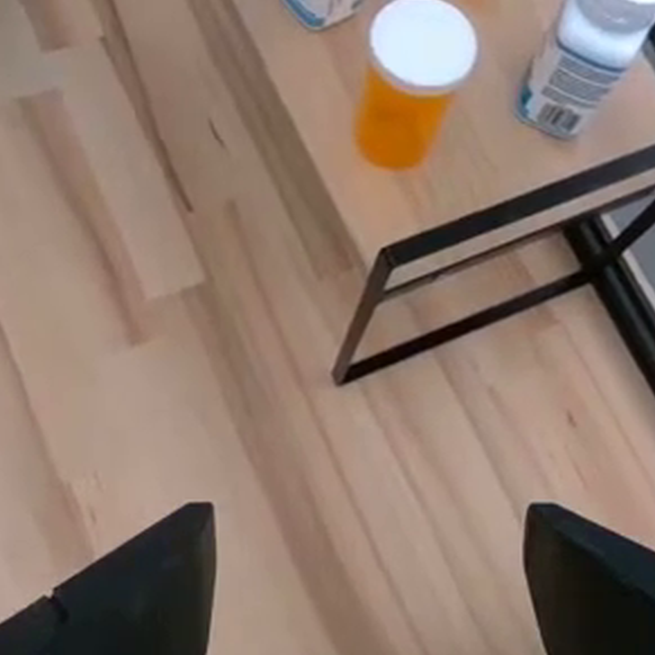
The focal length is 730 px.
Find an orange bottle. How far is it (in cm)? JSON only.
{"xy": [422, 32], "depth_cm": 30.2}
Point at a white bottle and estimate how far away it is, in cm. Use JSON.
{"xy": [597, 32], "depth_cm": 31.2}
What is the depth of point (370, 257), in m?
0.349
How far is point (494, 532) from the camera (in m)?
0.471
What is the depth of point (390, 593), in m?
0.454
